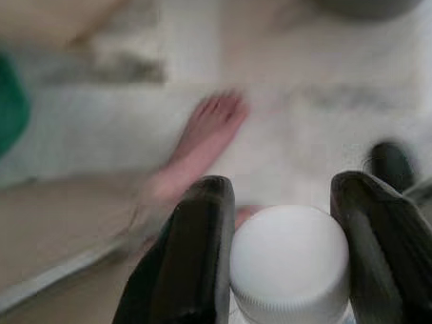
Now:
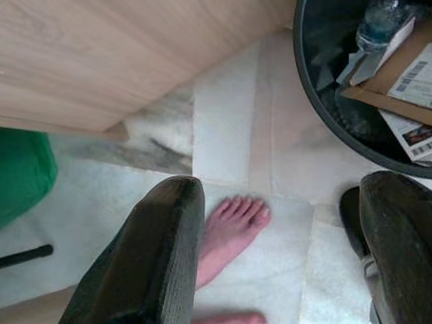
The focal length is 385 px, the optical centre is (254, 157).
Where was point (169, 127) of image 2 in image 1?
[135, 40]
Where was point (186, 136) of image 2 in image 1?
[153, 46]
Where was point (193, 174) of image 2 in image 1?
[167, 81]
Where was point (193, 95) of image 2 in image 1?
[155, 2]
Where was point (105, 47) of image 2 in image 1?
out of view
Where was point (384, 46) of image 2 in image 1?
out of view
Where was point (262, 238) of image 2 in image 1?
[245, 129]
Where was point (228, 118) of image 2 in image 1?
[195, 17]
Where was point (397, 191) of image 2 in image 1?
on the gripper
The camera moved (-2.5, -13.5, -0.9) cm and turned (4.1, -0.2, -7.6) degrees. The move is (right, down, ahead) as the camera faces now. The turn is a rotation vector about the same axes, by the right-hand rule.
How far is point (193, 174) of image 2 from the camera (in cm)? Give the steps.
In image 1: (167, 81)
Lens distortion: small
Without the rotation = (167, 81) rotated by (-4.1, 0.2, 7.6) degrees = (178, 99)
Shift in y = 99 - 174 = -75 px
Pixels from centre = 99 - 157 = -58 px
Depth = (focal length × move down - pixels from centre × move ahead) / shift = (385 × (-13.5) - (-58) × (-0.9)) / (-75) = (-5197.5 - 52.2) / (-75) = -5249.7 / (-75) = 70.0 cm
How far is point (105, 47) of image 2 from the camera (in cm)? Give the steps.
In image 1: out of view, so can't triangulate
Estimated depth ≈ 40.2 cm
